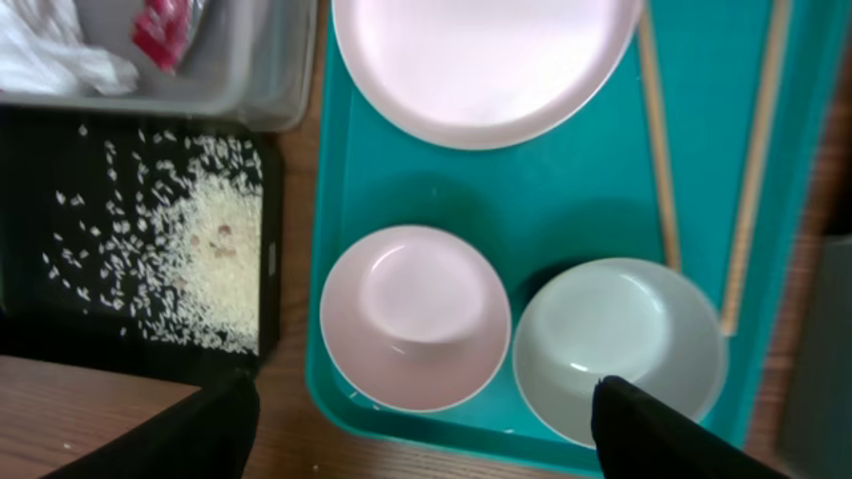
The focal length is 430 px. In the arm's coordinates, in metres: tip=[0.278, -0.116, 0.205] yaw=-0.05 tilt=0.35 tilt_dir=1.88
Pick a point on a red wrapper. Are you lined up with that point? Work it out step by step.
Red wrapper: at (167, 21)
Where the gripper would land: (462, 257)
Gap right in the picture ≈ -0.195 m
Gap up in the picture ≈ 0.149 m
Picture right, in the arm's axes = (cos(yaw), sin(yaw)) = (cos(-0.05), sin(-0.05)) = (0.999, -0.050)
Picture up, in the arm's axes = (-sin(yaw), cos(yaw)) = (0.050, 0.999)
Move = gap right × picture right + gap up × picture up = -0.195 × (0.999, -0.050) + 0.149 × (0.050, 0.999) = (-0.187, 0.159) m
Goal = tip + move = (0.278, -0.116) + (-0.187, 0.159) = (0.091, 0.043) m
Distance to move = √((-0.187)² + 0.159²) = 0.245 m
Lined up (within 0.02 m)? 0.245 ≥ 0.02, so no
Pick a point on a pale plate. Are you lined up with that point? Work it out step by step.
Pale plate: at (477, 71)
Where the gripper would land: (462, 257)
Gap right in the picture ≈ 0.006 m
Gap up in the picture ≈ 0.119 m
Picture right, in the arm's axes = (cos(yaw), sin(yaw)) = (cos(-0.05), sin(-0.05)) = (0.999, -0.050)
Picture up, in the arm's axes = (-sin(yaw), cos(yaw)) = (0.050, 0.999)
Move = gap right × picture right + gap up × picture up = 0.006 × (0.999, -0.050) + 0.119 × (0.050, 0.999) = (0.012, 0.119) m
Goal = tip + move = (0.278, -0.116) + (0.012, 0.119) = (0.290, 0.003) m
Distance to move = √(0.012² + 0.119²) = 0.120 m
Lined up (within 0.02 m)? 0.120 ≥ 0.02, so no
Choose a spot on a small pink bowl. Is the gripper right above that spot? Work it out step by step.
Small pink bowl: at (416, 317)
Where the gripper would land: (462, 257)
Gap right in the picture ≈ -0.034 m
Gap up in the picture ≈ -0.049 m
Picture right, in the arm's axes = (cos(yaw), sin(yaw)) = (cos(-0.05), sin(-0.05)) = (0.999, -0.050)
Picture up, in the arm's axes = (-sin(yaw), cos(yaw)) = (0.050, 0.999)
Move = gap right × picture right + gap up × picture up = -0.034 × (0.999, -0.050) + (-0.049) × (0.050, 0.999) = (-0.036, -0.047) m
Goal = tip + move = (0.278, -0.116) + (-0.036, -0.047) = (0.242, -0.163) m
Distance to move = √((-0.036)² + (-0.047)²) = 0.059 m
Lined up (within 0.02 m)? 0.059 ≥ 0.02, so no
